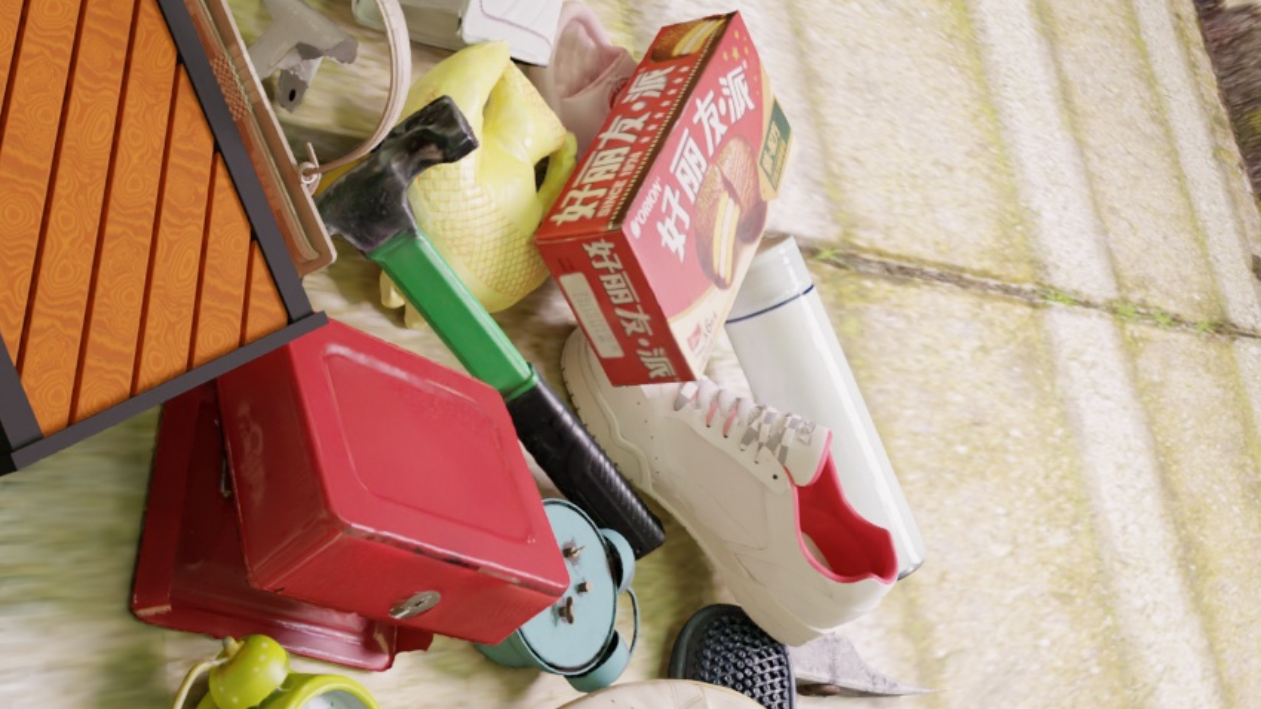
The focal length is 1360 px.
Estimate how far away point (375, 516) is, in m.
0.55
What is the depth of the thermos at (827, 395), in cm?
89.2
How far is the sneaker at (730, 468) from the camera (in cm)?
81.3
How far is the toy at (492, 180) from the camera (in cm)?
74.8
